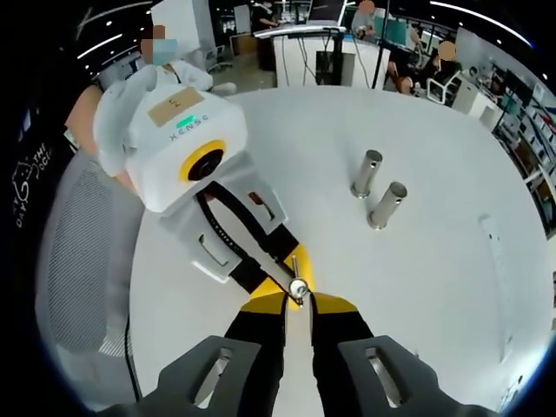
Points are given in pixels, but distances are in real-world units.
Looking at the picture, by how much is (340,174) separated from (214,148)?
0.20 meters

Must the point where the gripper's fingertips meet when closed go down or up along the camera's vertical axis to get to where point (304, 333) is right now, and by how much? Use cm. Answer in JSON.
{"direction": "down", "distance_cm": 5.7}

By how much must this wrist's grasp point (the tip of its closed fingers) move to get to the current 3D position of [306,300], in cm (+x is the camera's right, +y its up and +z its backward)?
(1.3, -2.7, -4.4)

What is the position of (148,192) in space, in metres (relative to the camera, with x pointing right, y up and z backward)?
(-0.065, 0.009, -0.067)

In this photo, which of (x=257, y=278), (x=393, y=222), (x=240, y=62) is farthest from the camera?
(x=240, y=62)

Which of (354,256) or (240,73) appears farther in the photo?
(240,73)

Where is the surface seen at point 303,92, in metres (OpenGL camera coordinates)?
(0.035, 0.299, -0.392)

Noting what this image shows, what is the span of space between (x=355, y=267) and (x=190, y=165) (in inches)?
7.05

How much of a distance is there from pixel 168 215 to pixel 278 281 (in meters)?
0.12

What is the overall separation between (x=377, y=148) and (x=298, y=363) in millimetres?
326

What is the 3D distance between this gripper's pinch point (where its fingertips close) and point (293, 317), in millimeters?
55

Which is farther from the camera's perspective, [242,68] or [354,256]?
[242,68]

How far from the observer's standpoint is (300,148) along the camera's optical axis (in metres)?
0.28

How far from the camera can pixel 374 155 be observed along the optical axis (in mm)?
176

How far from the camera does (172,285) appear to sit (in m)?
0.18

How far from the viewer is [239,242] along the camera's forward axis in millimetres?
204

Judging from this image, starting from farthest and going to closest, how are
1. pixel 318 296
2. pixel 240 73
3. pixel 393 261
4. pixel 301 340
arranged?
pixel 240 73 > pixel 393 261 > pixel 301 340 > pixel 318 296

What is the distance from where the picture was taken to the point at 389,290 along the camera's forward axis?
166 millimetres

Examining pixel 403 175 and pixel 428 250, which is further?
pixel 403 175

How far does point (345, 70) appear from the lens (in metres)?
1.53

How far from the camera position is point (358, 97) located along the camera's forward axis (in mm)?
377

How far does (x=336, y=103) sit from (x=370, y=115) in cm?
8.1

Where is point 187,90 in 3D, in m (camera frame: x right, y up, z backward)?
(-0.055, 0.065, -0.072)

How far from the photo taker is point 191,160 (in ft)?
0.23

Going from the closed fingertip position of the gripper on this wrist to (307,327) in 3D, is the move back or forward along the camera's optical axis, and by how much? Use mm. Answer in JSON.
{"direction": "forward", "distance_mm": 29}

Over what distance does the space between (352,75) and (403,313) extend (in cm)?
211.7

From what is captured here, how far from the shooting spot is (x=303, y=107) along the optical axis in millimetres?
349
